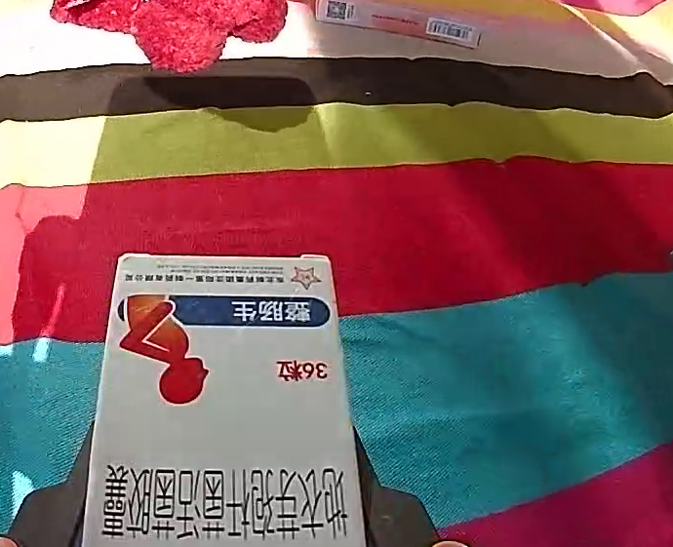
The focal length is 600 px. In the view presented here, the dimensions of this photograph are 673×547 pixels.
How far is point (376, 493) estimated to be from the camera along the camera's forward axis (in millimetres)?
90

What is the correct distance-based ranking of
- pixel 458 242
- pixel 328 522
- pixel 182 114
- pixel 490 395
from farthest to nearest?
1. pixel 182 114
2. pixel 458 242
3. pixel 490 395
4. pixel 328 522

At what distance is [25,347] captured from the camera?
139 mm

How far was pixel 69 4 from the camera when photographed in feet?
0.838

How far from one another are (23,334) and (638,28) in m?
0.509

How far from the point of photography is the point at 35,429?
0.409ft

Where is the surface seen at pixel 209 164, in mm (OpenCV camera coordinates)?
(-43, -38, 202)

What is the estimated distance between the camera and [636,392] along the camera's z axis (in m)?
0.168

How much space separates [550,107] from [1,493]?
28.3 cm

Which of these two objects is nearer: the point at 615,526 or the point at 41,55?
the point at 615,526

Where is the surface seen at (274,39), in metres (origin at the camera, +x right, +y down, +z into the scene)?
(-0.027, -0.113, 0.274)

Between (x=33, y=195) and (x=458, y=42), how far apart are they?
0.788ft

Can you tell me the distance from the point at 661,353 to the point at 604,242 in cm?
5.1

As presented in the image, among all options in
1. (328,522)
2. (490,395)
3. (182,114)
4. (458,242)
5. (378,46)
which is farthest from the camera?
(378,46)

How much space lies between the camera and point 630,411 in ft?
0.532

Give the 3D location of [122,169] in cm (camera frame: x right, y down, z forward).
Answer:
(-7.2, -3.6, 19.3)

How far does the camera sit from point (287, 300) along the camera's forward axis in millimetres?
103

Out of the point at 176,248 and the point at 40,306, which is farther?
the point at 176,248

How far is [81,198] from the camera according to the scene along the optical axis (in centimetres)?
18.0

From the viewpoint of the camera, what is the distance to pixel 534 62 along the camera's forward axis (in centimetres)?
32.1

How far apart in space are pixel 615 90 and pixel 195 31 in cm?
24.5

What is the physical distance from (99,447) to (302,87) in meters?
0.200

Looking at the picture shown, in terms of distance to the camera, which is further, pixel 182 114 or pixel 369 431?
pixel 182 114
